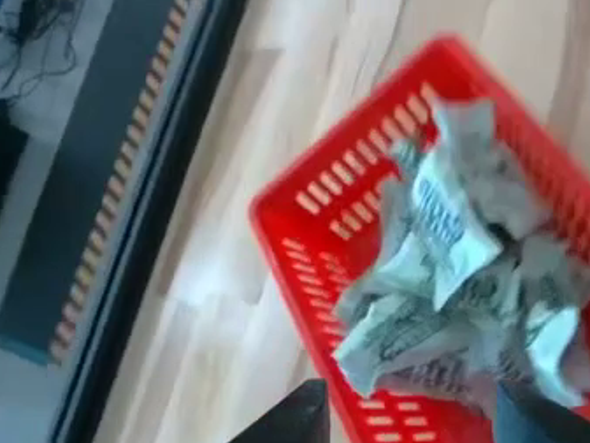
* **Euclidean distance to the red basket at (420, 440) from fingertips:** 4.6 in.
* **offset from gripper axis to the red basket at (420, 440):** Right 0.5 in; down 2.7 in.
